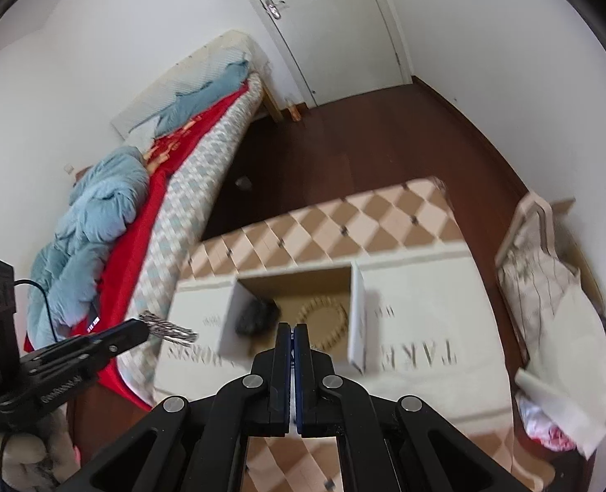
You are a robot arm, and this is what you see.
A string stretched from point (343, 301) to point (324, 83) would measure 2.00 meters.
A string stretched from point (383, 131) to point (154, 80) would measure 1.94 meters.
A string stretched from point (250, 71) to point (295, 62) would measure 0.37 meters.
From where the picture was taken, point (383, 131) is about 1.36 meters away.
From the viewpoint of this photo, point (343, 301) is 0.35 meters away.
